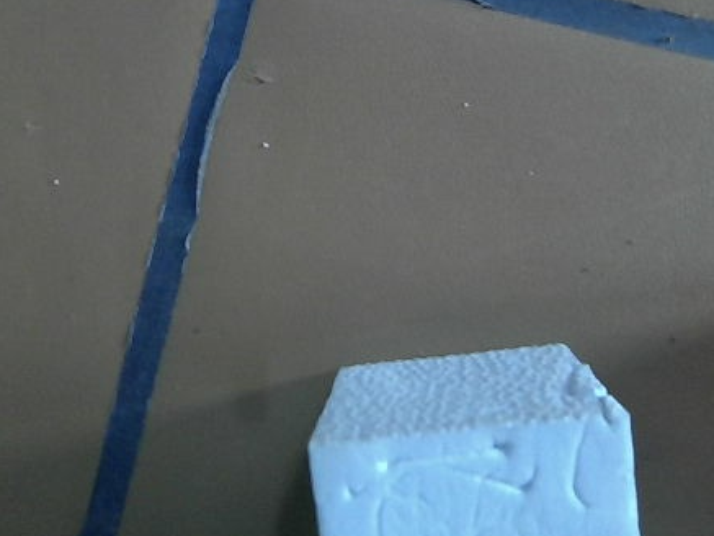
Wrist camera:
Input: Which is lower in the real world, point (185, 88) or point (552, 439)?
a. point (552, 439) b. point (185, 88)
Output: b.
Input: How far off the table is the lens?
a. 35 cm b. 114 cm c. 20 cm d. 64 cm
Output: c.
